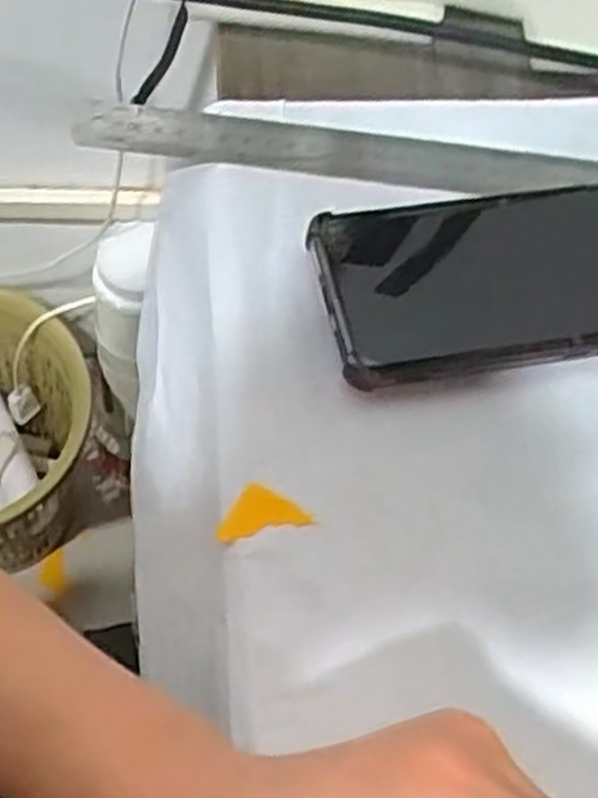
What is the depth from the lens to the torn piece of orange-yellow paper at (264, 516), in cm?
34.4
